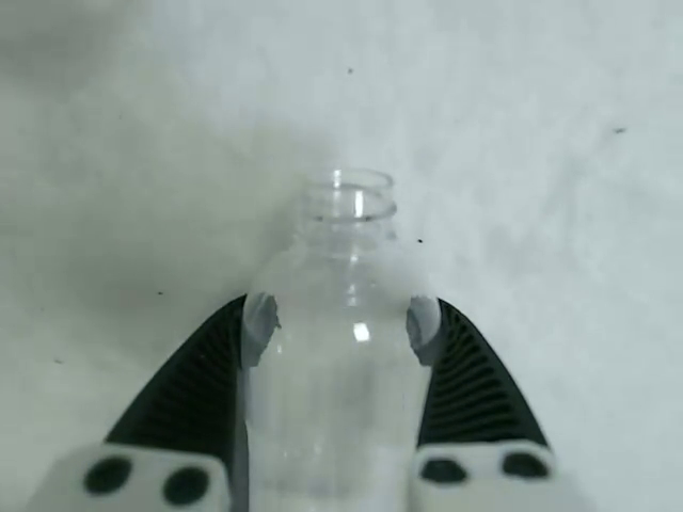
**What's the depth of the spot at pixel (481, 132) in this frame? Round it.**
0.12 meters

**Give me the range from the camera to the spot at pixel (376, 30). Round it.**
0.11 meters

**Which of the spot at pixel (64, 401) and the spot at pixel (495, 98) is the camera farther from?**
The spot at pixel (64, 401)

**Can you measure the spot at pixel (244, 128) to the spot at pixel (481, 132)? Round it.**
0.06 meters

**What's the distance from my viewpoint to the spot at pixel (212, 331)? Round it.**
0.12 meters

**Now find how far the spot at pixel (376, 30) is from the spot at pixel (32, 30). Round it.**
0.08 meters

